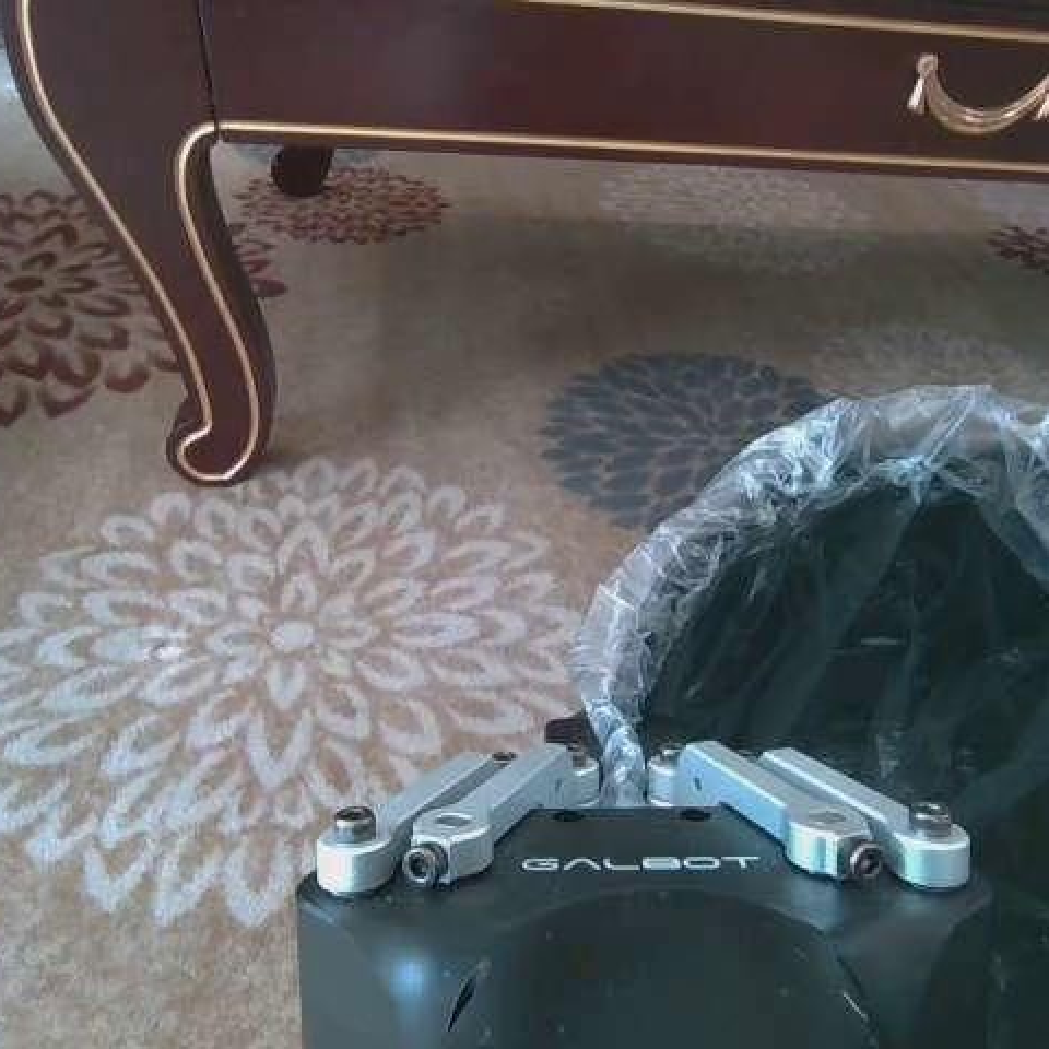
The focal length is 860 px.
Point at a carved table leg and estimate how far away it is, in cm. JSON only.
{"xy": [298, 164], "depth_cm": 127.1}
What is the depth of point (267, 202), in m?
1.26
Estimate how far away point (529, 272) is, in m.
1.16
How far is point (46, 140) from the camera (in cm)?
58.3
